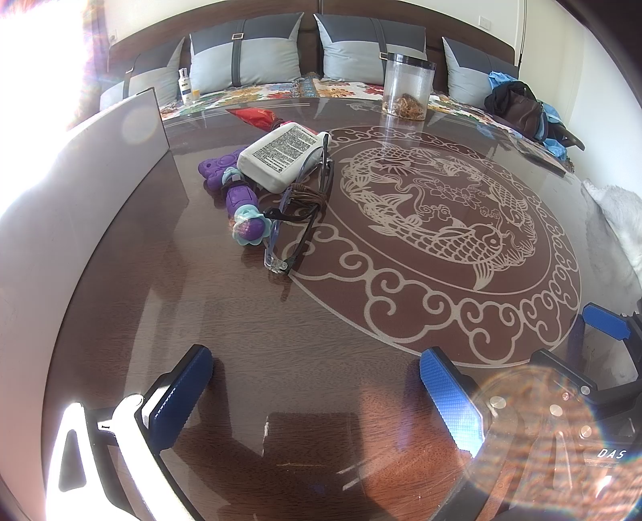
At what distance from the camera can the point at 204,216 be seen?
6.97 inches

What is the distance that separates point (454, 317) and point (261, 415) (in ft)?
0.38

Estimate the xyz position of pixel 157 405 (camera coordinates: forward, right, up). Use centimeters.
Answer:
(6.2, -5.3, -4.3)

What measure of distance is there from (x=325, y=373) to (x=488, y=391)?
0.298 feet

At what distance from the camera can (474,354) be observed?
0.11 meters

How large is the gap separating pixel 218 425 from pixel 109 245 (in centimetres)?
18.2

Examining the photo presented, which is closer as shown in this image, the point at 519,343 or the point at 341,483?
the point at 341,483

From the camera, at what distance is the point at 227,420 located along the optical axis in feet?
0.31

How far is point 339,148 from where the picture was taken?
24.4cm

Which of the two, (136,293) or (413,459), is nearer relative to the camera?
(413,459)

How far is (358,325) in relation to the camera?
12.5 centimetres

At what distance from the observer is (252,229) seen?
5.62 inches

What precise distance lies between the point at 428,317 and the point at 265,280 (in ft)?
0.31

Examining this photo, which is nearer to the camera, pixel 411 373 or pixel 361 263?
pixel 411 373

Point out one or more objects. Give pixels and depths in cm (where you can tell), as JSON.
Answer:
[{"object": "grey upright board", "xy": [120, 133]}, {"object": "white bottle", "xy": [281, 155], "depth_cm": 18.6}, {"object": "red packet", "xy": [257, 116], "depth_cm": 23.5}, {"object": "round dark table", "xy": [281, 321], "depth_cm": 12.6}, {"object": "clear jar", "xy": [406, 87]}]

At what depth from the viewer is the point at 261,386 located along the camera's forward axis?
0.11 m

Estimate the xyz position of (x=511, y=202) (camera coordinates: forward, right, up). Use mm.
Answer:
(204, 222, 85)

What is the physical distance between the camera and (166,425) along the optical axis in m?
0.06
